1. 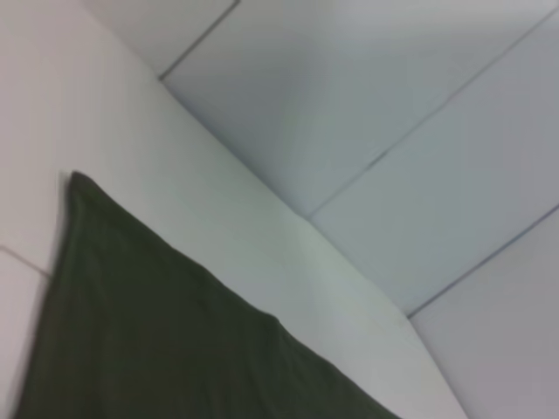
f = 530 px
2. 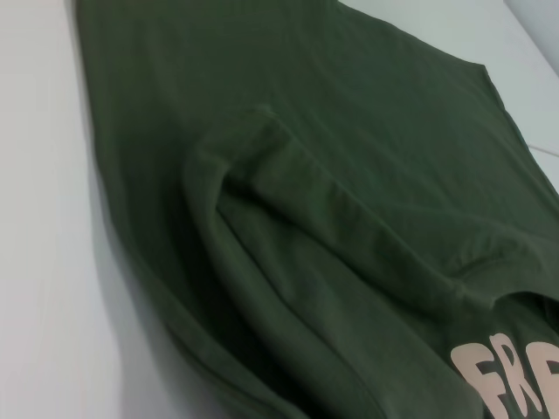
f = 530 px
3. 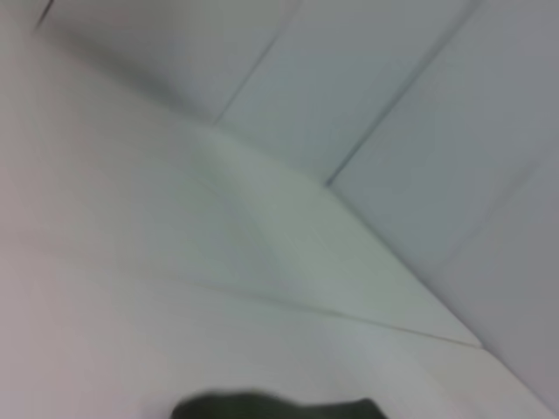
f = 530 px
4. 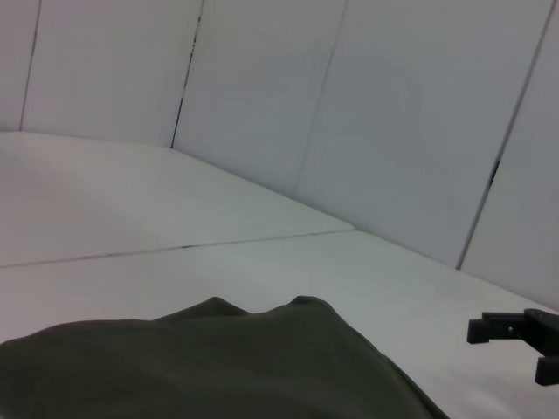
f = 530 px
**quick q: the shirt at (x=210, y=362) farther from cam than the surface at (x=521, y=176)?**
No

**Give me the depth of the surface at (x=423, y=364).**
19.8 inches

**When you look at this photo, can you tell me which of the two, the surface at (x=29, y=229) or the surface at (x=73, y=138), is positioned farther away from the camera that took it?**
The surface at (x=73, y=138)

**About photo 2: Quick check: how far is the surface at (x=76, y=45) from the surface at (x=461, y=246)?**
10.7 inches

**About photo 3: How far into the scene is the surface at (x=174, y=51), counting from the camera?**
36.2 inches

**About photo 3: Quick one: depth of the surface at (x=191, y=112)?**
38.3 inches

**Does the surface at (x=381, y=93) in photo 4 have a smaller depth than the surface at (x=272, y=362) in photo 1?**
No

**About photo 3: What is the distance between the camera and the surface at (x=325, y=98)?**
44.7 inches

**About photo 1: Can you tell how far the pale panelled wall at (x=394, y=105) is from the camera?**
34.4 inches

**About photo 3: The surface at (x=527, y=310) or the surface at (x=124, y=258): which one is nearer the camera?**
The surface at (x=124, y=258)

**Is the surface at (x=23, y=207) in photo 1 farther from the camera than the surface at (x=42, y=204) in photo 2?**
Yes

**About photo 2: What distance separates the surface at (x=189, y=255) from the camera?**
9.3 inches

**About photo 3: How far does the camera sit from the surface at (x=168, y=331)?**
15.5 inches

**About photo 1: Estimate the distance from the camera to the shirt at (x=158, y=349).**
13.4 inches

